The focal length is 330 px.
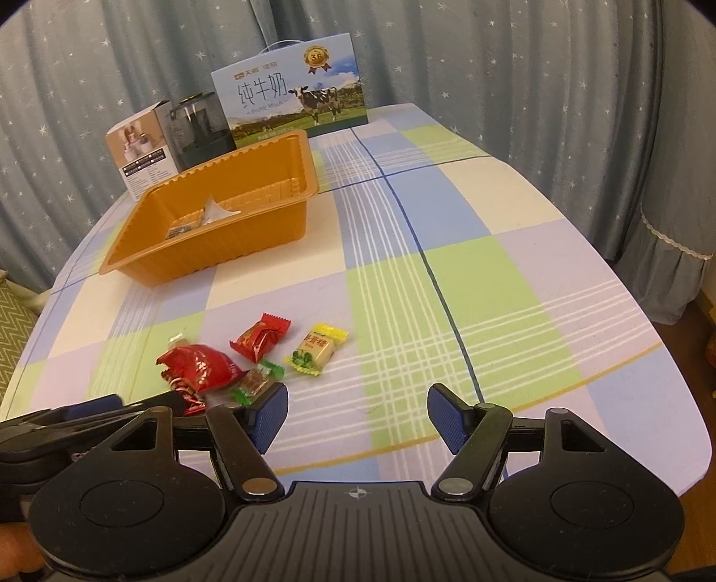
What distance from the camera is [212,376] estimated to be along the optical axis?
21.9cm

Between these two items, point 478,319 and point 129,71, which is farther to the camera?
point 129,71

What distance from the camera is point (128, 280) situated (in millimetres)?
393

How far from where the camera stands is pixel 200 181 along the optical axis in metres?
0.443

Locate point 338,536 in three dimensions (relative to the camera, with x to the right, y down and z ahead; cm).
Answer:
(-0.3, 3.6, 4.4)

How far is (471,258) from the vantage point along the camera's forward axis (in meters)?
0.291

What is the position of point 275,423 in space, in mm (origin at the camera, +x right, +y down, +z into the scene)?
(-29, 40, 112)

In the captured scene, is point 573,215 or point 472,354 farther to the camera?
point 573,215

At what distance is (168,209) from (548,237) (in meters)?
0.526

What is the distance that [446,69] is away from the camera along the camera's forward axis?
0.698 m

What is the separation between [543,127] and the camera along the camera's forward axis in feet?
2.854

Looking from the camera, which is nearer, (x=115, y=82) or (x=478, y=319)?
(x=478, y=319)

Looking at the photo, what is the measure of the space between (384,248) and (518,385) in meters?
0.184

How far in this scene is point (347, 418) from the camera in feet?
0.696

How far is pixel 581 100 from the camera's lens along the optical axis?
0.724 meters

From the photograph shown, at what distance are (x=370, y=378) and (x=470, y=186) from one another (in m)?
0.280

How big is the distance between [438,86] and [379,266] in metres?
0.738

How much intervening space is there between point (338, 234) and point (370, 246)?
46 mm

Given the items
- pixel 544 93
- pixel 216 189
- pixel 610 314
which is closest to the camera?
pixel 610 314

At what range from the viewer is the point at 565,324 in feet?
0.730

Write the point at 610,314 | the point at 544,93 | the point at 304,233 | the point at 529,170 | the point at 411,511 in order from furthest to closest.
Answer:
1. the point at 529,170
2. the point at 544,93
3. the point at 304,233
4. the point at 610,314
5. the point at 411,511

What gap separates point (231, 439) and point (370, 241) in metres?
0.285

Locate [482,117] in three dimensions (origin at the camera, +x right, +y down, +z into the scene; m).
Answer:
(0.358, -0.552, 0.797)
